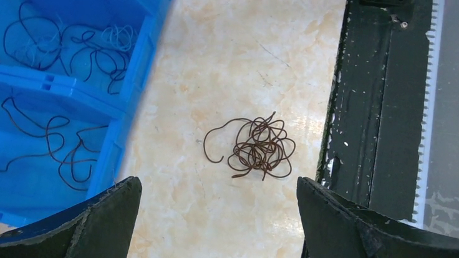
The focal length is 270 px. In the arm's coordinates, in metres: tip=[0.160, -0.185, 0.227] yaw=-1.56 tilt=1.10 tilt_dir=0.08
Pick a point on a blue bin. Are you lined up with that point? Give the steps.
Blue bin: at (19, 118)
Spot straight below the gripper: (240, 201)
Gap right in the image ≈ -0.331 m
Gap up in the image ≈ 0.124 m
Image right, in the arm's axes = (cos(yaw), sin(yaw)) = (cos(-1.56), sin(-1.56)) = (0.011, -1.000)
Image up, in the arm's axes = (-sin(yaw), cos(yaw)) = (1.000, 0.011)
Move = gap right × image right + gap up × image up = -0.331 × (0.011, -1.000) + 0.124 × (1.000, 0.011) = (0.120, 0.332) m
New position = tip + move = (0.160, -0.185) + (0.120, 0.332) = (0.280, 0.147) m
Distance to move = √(0.120² + 0.332²) = 0.353 m
Lined up (within 0.02 m)? 0.353 ≥ 0.02, so no
